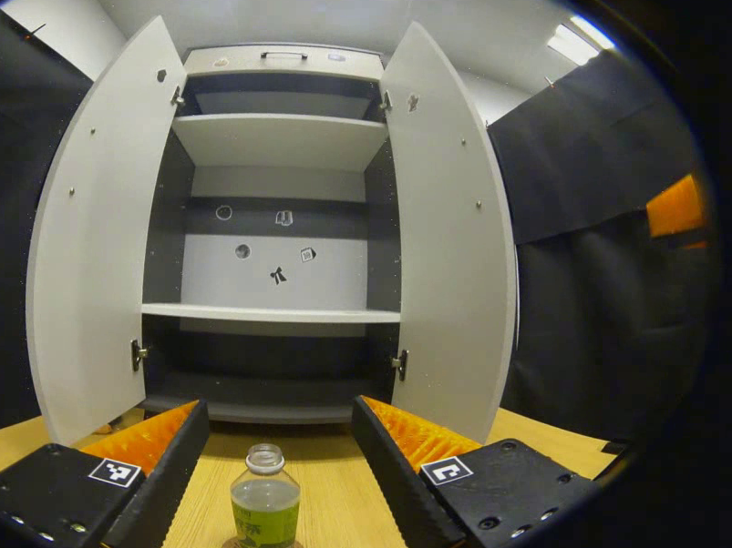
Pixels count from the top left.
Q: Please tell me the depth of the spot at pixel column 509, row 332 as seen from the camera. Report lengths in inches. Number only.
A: 10.5
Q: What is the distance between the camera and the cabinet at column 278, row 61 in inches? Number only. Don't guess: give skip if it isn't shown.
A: 19.1
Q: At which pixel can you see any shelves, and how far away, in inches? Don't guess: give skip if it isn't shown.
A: column 273, row 314, 16.7 inches
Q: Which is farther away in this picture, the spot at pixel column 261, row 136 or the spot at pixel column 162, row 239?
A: spot at pixel column 261, row 136
